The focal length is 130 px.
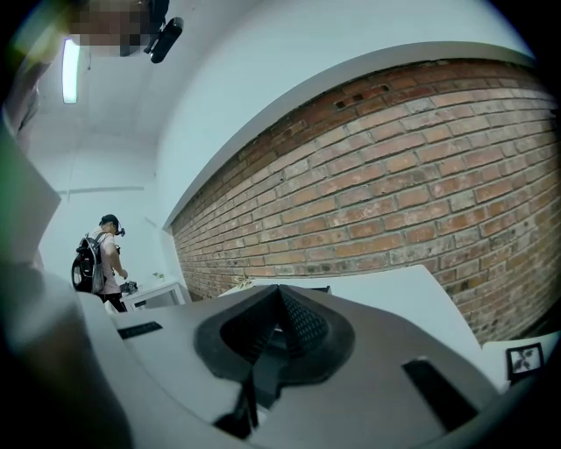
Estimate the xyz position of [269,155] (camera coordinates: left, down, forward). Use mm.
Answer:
(54, -307, 572)

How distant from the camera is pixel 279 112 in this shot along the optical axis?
0.436m

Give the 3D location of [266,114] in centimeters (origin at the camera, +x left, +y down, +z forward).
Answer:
(5.9, -41.8, 42.9)

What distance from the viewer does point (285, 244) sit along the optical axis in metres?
0.572

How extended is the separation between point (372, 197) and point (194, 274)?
1.706m

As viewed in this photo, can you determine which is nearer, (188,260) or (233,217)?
(233,217)

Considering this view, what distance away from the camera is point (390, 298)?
0.777 feet

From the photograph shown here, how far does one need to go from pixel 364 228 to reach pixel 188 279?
2010 millimetres

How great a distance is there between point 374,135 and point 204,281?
1585mm

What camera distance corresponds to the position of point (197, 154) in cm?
68.7

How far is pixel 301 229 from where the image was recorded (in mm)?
522

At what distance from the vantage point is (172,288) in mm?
970

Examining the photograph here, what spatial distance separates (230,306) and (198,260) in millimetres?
1362

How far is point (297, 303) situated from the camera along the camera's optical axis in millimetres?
80

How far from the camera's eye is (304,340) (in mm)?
69

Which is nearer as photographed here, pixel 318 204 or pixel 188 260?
pixel 318 204

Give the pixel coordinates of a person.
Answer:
[103, 263]
